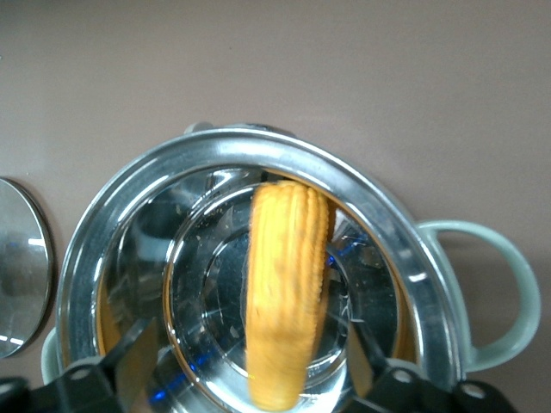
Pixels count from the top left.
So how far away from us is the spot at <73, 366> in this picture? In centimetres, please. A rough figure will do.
around 11 cm
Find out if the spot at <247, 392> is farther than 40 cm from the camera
no
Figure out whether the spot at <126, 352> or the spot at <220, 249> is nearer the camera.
the spot at <126, 352>
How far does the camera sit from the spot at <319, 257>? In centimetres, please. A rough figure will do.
around 19 cm
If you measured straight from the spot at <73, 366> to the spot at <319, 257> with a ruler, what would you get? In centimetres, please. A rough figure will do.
around 13 cm
